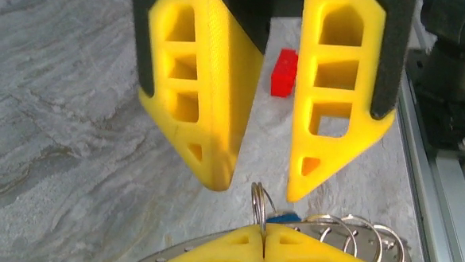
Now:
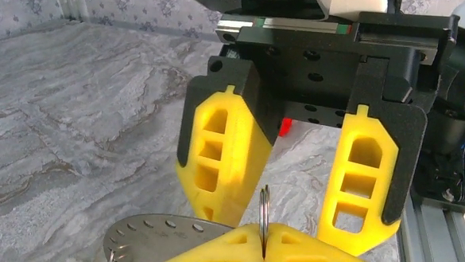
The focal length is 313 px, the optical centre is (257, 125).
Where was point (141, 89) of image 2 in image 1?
[134, 61]
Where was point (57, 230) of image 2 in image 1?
[63, 216]
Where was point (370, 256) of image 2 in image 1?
[385, 215]
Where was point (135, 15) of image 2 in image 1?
out of view
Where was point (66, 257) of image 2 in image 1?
[75, 242]
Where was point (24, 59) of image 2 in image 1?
[8, 40]
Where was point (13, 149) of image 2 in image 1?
[9, 137]
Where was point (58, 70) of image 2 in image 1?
[45, 49]
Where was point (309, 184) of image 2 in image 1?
hidden
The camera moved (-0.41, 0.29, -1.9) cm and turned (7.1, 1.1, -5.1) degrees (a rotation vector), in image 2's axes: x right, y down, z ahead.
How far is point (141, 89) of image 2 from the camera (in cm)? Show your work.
Same point in image 1: (134, 61)
Lens distortion: small
Corrected for the turn = (134, 61) rotated by (-7.1, -1.1, 5.1) degrees = (134, 89)
Shift in x = 134 − 141 = -7 px, too small to triangulate
Depth by eye ≈ 47.2 cm
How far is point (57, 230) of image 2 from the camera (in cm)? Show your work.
Same point in image 1: (63, 216)
Lens distortion: small
Corrected for the turn = (63, 216) rotated by (-7.1, -1.1, 5.1) degrees = (37, 242)
Shift in x = 37 − 57 = -20 px
Pixels from centre = 37 − 257 = -220 px
Depth = (focal length × move right − pixels from centre × move ahead) ÷ shift = (313 × (-0.41) − (-220) × (-1.9)) ÷ (-20) = (-128.33 − 418) ÷ (-20) = -546.33 ÷ (-20) = 27.3 cm
